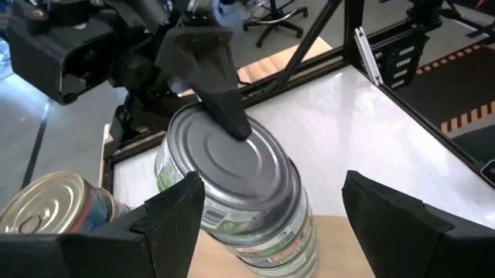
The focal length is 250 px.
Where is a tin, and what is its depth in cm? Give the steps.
Position in the image: (241, 167)
Edges: (171, 122), (269, 210)
Size in the image = sqrt((269 - 171)^2 + (210 - 122)^2) = 132 px
Physical size ≈ 8.4 cm
Distance from the camera = focal length * physical size / size in the image = 250 * 8.4 / 132 = 15.9 cm
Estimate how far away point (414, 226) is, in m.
0.064
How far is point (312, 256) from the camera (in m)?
0.249
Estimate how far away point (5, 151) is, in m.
2.149
